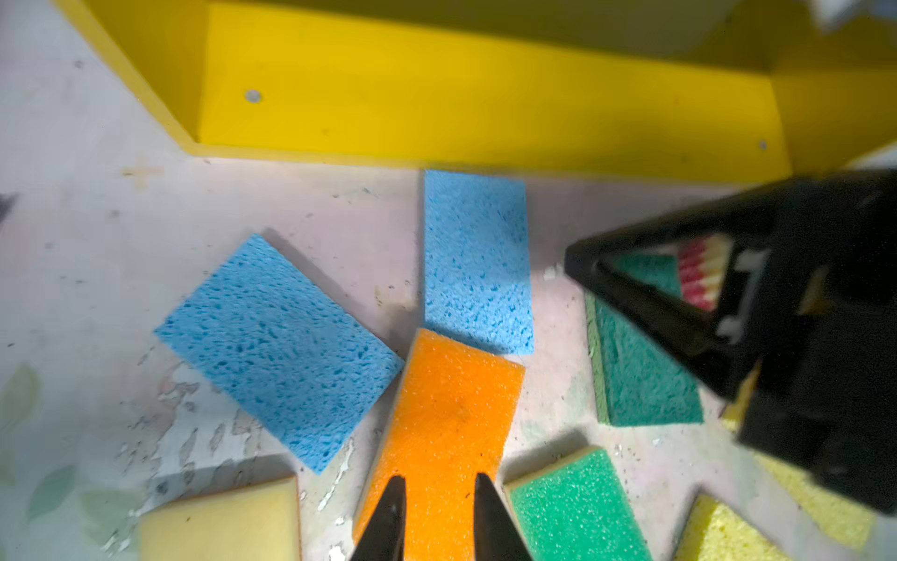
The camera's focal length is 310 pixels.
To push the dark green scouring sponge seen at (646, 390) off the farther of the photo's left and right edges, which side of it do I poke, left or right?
right
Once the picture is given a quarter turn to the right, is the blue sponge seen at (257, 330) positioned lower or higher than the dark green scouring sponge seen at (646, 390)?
higher
